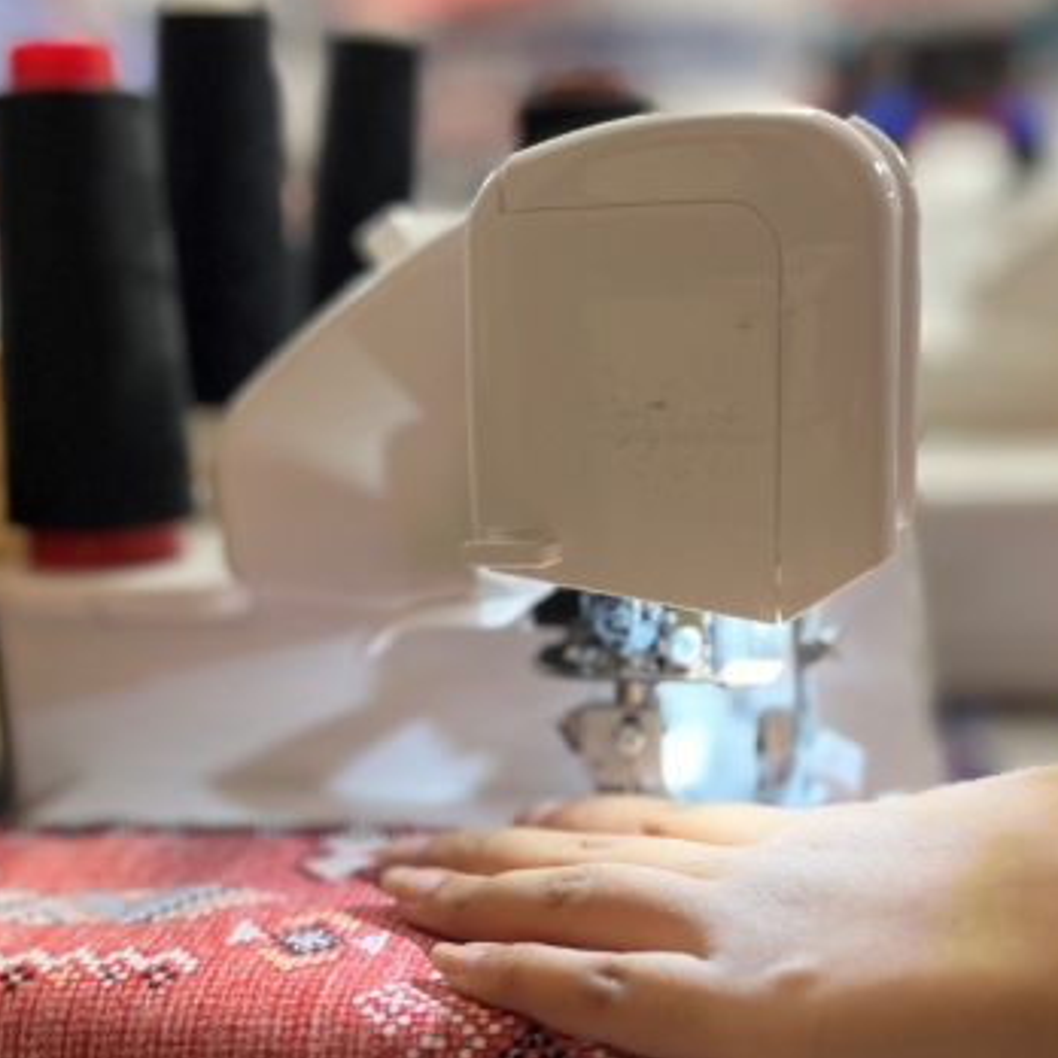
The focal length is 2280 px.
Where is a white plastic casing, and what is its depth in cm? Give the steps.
Pixel: (697, 357)
Edges: (652, 600), (746, 117)
Apparent size = √((746 − 652)² + (600 − 117)²) = 492 px
Physical size ≈ 9.0 cm
Depth = focal length × physical size ÷ apparent size = 2280 × 9.0 ÷ 492 = 41.7 cm
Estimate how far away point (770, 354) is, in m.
0.411
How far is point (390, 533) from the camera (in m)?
0.522
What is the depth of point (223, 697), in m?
0.585
